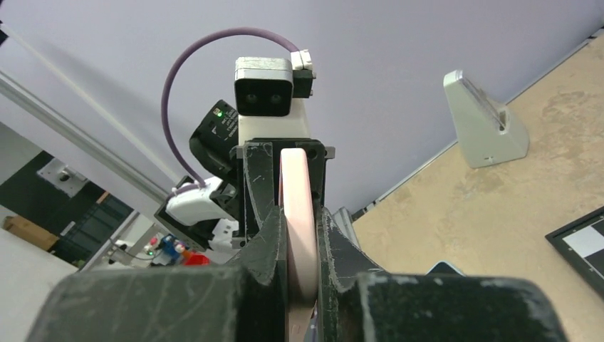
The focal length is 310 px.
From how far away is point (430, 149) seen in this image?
0.791 m

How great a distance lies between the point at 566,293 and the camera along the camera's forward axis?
1.311 ft

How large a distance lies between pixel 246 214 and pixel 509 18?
744mm

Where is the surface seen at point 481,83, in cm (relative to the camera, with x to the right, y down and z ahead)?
(40.8, -21.7, 72.1)

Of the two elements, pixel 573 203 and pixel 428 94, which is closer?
pixel 573 203

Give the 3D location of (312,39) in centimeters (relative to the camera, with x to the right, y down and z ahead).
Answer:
(0.9, -28.7, 65.1)

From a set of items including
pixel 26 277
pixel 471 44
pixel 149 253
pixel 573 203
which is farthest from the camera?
pixel 26 277

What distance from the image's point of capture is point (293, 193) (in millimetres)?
126

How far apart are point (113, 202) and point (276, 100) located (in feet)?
11.461

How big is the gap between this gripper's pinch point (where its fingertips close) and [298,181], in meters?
0.029

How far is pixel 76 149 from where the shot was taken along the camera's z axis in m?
0.876

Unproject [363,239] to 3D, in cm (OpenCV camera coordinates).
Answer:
(13.3, 15.2, 73.7)

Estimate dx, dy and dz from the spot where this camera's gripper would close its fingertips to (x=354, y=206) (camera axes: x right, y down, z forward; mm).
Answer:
(132, 61, 722)

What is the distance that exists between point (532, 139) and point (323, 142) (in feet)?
1.417

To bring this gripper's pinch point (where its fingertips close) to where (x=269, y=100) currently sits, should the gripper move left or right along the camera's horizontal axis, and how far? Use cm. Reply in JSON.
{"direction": "left", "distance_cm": 2.7}

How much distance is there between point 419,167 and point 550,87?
31.5 cm

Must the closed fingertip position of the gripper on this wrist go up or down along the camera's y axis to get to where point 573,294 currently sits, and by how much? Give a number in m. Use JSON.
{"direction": "down", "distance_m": 0.128}

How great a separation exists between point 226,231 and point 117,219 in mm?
3042

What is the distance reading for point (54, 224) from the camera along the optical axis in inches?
39.02

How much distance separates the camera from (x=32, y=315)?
7.109ft

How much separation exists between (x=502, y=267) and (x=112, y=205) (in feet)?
11.375

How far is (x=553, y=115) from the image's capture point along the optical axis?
591 millimetres

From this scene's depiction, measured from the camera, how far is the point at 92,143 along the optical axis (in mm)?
682

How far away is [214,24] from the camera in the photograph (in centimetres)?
65.9

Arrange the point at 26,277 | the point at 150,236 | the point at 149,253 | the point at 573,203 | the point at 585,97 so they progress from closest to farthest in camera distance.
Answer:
the point at 573,203 → the point at 585,97 → the point at 150,236 → the point at 149,253 → the point at 26,277

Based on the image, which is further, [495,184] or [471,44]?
[471,44]

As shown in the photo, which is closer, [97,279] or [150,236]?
[97,279]
